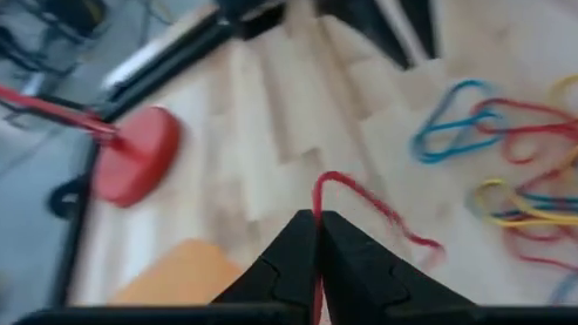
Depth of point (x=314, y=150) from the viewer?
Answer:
Close to 36 centimeters.
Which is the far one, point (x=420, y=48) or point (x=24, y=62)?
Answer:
Point (x=24, y=62) is the farther one.
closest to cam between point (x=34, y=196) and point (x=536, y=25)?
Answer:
point (x=536, y=25)
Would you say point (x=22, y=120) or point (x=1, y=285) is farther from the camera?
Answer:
I think point (x=22, y=120).
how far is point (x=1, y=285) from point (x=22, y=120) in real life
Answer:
My estimate is 205 centimeters.
